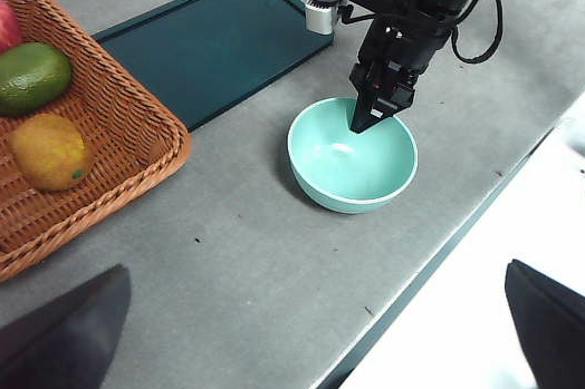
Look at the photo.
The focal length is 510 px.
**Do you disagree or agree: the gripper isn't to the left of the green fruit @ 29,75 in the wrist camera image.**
Agree.

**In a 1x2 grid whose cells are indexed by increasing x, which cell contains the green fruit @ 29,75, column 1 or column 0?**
Column 0.

